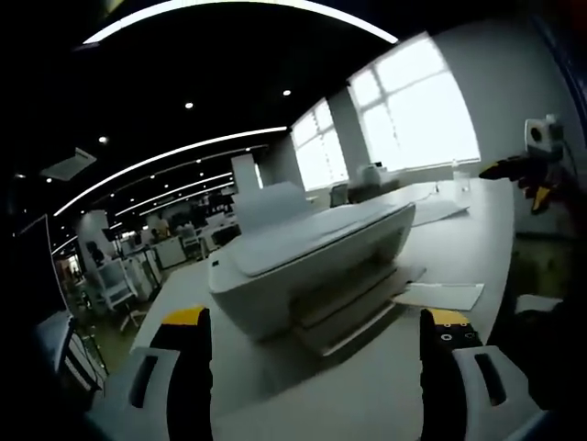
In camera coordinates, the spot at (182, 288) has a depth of 0.61m.
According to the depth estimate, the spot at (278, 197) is 0.59m from the camera.
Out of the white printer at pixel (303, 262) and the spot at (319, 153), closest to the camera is the white printer at pixel (303, 262).
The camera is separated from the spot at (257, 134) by 5.04m.
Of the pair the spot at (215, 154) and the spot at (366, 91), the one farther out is the spot at (215, 154).
